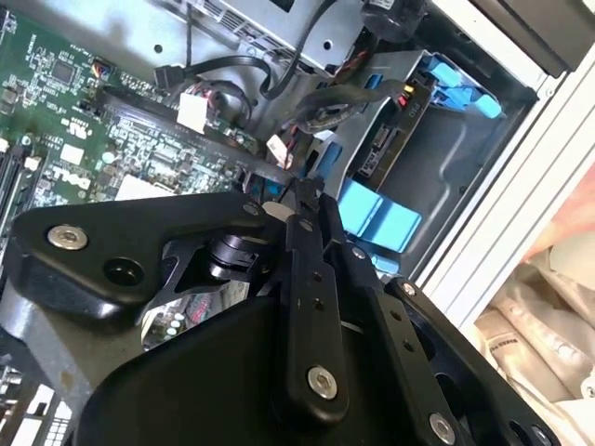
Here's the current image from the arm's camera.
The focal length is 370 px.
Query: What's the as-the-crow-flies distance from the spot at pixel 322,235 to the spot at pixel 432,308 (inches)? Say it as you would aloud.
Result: two inches
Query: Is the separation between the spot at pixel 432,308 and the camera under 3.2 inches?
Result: no
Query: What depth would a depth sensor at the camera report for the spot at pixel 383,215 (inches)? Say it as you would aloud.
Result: eight inches
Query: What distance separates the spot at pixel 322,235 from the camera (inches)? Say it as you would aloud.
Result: five inches
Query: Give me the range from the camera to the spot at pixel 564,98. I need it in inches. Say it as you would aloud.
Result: sixteen inches
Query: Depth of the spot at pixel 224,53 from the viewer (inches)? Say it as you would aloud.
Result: eleven inches
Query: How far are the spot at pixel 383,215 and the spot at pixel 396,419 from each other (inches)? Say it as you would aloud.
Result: six inches
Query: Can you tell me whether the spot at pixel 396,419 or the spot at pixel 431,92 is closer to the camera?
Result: the spot at pixel 396,419
